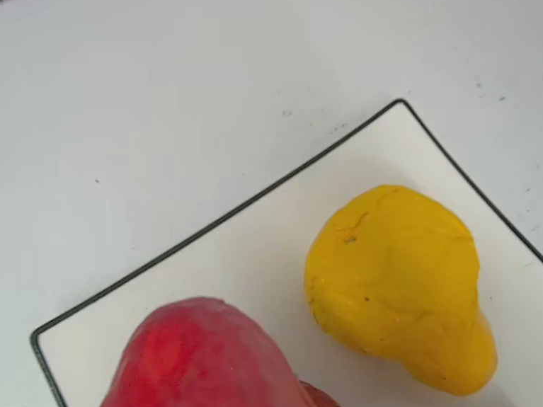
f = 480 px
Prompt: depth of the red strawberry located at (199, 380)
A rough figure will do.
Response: 8 cm from the camera.

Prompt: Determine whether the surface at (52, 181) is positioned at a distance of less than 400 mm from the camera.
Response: Yes

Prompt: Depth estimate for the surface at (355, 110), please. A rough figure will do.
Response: Around 30 cm.

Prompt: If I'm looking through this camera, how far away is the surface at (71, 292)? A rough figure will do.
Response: Depth: 22 cm.

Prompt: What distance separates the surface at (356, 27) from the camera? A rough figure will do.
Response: 33 cm or so.

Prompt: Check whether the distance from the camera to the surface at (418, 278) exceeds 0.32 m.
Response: No

